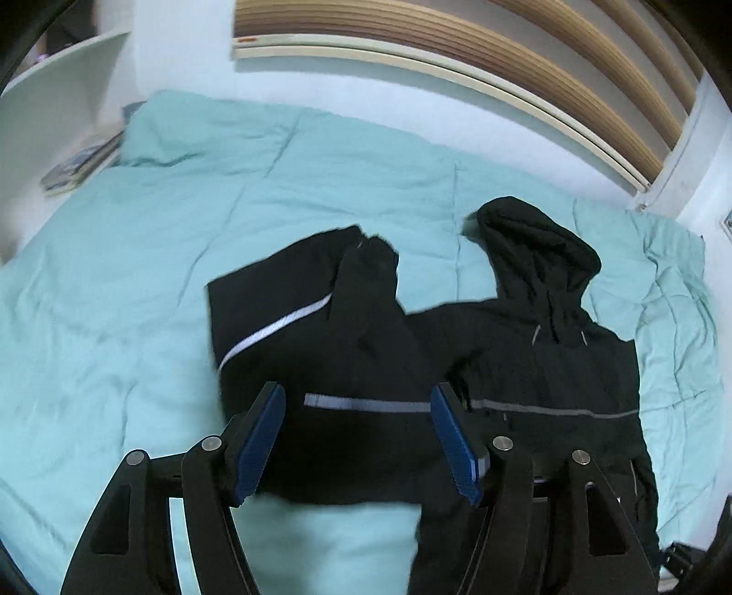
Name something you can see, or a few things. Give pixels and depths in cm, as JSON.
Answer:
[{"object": "pale teal quilted duvet", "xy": [137, 284], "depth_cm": 31.6}]

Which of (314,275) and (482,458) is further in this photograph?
(314,275)

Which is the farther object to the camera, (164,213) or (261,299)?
(164,213)

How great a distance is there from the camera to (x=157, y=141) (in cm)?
44.1

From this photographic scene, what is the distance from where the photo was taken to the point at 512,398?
31.8cm

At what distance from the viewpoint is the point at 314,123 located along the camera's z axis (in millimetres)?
556

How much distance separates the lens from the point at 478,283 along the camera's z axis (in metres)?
0.43

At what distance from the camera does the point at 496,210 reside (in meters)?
0.45

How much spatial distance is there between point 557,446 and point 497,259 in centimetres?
32.2

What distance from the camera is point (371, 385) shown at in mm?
268

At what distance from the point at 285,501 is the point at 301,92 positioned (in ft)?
2.55

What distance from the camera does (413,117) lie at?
578 mm

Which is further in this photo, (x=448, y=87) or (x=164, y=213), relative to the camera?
(x=448, y=87)

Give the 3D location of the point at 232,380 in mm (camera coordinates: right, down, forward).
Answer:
(-110, 59, 219)

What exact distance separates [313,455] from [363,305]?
0.486 ft

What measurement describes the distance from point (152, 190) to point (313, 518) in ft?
2.04

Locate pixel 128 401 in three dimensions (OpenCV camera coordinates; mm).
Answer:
(-276, 106, 237)

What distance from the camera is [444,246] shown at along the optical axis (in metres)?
0.46
